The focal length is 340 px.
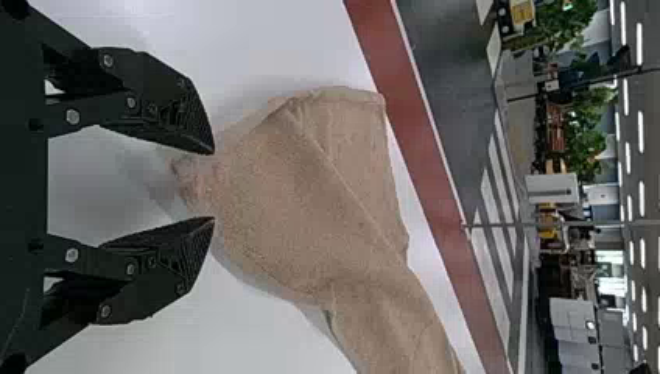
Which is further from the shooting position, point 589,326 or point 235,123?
point 589,326

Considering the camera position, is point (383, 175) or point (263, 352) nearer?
point (263, 352)

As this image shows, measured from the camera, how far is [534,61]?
8321 millimetres

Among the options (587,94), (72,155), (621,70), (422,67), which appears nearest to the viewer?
(72,155)

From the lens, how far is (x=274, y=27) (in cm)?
31.7

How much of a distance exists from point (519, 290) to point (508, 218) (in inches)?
54.08

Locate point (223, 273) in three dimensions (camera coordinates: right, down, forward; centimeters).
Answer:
(-7.7, 6.4, 24.3)

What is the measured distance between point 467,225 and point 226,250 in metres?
3.58

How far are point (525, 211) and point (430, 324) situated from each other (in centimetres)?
765.3

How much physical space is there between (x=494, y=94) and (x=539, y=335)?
5368 millimetres

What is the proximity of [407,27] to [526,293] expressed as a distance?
6.03 metres

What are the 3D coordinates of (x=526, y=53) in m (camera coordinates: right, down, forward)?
(4.851, -3.249, 8.241)

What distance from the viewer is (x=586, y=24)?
23.379 ft

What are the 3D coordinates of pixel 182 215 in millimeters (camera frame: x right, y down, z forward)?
(-105, 22, 239)

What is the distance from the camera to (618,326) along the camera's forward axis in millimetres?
7229

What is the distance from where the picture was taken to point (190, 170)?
235 mm

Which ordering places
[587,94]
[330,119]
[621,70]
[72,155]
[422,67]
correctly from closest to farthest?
1. [72,155]
2. [330,119]
3. [422,67]
4. [621,70]
5. [587,94]

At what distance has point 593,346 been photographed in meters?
6.88

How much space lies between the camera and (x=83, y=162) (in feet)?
0.64

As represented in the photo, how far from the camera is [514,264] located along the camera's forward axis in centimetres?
586.4

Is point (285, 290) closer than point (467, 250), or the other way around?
point (285, 290)

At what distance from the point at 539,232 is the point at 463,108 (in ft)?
18.68

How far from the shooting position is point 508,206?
580.2 cm
